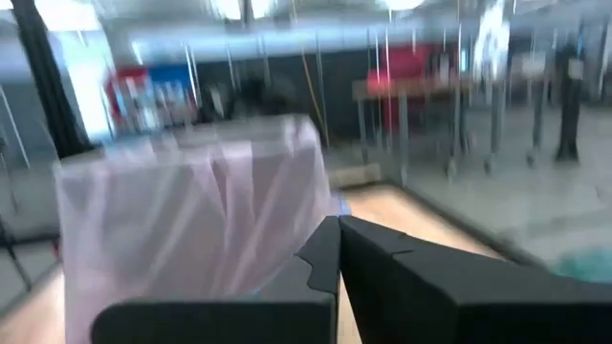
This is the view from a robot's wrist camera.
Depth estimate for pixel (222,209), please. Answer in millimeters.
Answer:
about 218 mm
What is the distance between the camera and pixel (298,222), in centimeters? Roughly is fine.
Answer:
about 22 cm
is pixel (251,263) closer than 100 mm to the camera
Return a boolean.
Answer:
false
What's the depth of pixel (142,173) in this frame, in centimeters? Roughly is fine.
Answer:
about 22 cm
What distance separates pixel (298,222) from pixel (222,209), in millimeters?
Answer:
about 55 mm
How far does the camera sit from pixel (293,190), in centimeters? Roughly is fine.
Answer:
about 22 cm
